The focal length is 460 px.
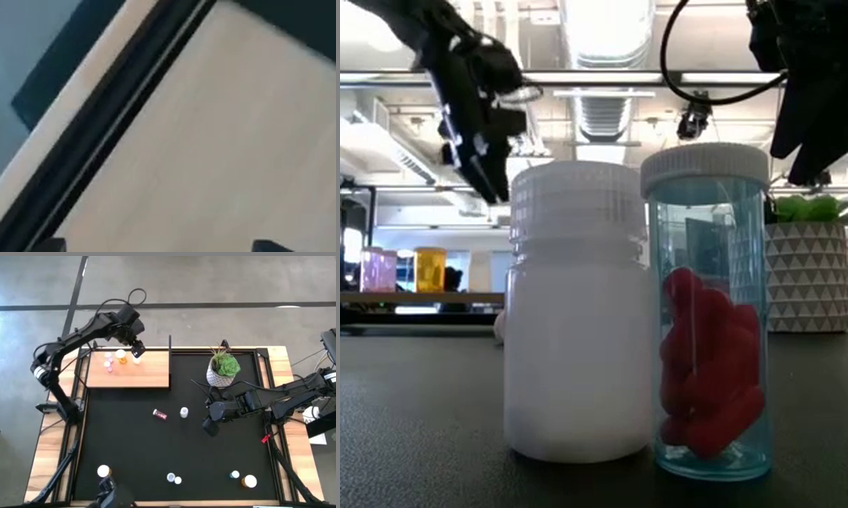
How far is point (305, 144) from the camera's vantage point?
0.258m

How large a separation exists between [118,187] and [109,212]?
1.4 cm

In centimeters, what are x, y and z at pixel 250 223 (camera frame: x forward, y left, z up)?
(24.7, -4.4, -5.3)

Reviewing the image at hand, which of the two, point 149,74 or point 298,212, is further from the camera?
point 149,74

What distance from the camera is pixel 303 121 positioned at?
261 mm

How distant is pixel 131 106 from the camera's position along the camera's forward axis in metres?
0.266

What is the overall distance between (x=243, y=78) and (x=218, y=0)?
0.049 m

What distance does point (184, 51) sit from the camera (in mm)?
268

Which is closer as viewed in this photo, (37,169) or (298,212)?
(298,212)

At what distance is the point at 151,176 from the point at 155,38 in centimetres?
8.2

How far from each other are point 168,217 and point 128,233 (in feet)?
0.076

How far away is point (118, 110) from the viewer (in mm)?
266

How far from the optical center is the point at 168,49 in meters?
0.273

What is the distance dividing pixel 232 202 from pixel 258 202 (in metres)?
0.014

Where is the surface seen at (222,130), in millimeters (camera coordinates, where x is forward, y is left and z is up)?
(259, -30, -3)

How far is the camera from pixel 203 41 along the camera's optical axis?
0.886 feet

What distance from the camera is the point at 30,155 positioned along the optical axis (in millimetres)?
279

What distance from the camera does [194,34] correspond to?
271 mm

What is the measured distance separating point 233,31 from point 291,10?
57 mm

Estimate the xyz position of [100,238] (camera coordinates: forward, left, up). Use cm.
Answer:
(24.2, 3.7, -6.1)
